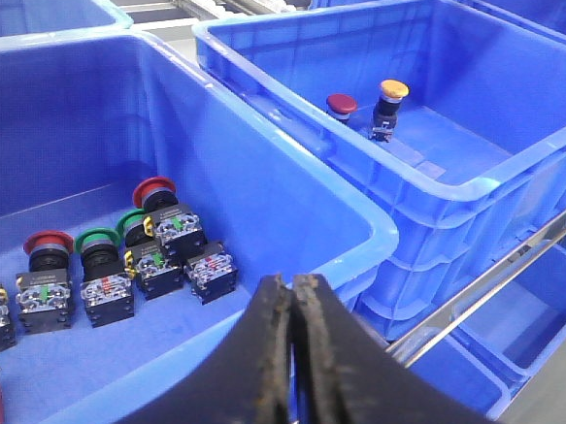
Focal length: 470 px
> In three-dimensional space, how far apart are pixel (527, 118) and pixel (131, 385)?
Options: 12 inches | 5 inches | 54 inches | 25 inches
25 inches
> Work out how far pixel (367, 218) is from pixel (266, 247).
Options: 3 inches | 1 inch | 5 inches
5 inches
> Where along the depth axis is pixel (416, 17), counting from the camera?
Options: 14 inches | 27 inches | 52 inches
27 inches
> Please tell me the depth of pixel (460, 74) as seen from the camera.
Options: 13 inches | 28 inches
28 inches
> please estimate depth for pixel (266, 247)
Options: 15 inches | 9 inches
15 inches
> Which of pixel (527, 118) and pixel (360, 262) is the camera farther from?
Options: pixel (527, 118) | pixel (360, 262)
pixel (527, 118)
